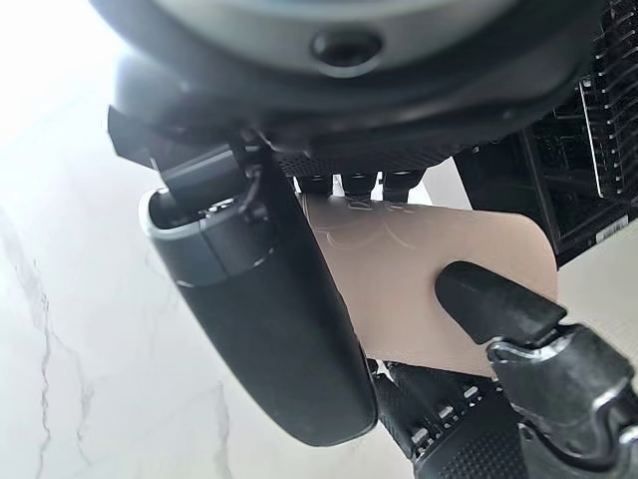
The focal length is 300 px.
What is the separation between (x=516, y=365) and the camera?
0.09 m

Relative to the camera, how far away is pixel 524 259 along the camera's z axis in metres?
0.14

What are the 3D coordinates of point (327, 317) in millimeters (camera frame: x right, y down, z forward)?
(2, 16, 72)

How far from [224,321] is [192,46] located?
5.0 centimetres

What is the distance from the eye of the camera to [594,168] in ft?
1.38

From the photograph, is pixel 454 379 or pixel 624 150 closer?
pixel 454 379

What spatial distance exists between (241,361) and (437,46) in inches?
2.80

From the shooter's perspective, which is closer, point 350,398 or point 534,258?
point 350,398

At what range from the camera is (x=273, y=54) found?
0.04 metres

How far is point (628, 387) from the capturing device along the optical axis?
0.08 m

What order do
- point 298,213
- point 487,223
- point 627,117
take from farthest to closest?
point 627,117
point 487,223
point 298,213

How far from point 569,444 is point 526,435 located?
1.3 centimetres

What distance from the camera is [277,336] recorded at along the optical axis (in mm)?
69

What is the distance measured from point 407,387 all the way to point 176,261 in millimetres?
157

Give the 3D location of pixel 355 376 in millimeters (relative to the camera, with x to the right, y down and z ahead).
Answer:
(10, 34, 81)

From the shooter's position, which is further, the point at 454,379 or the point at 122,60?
the point at 454,379

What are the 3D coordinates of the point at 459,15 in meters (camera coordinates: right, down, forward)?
(0.019, -0.032, 0.040)

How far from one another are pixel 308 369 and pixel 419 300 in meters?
0.08

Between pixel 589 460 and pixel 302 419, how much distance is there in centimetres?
8.0

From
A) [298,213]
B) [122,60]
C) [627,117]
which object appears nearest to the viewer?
[122,60]

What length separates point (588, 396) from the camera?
0.08 m

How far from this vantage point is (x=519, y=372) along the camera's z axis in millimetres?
92

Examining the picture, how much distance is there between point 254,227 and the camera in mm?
61
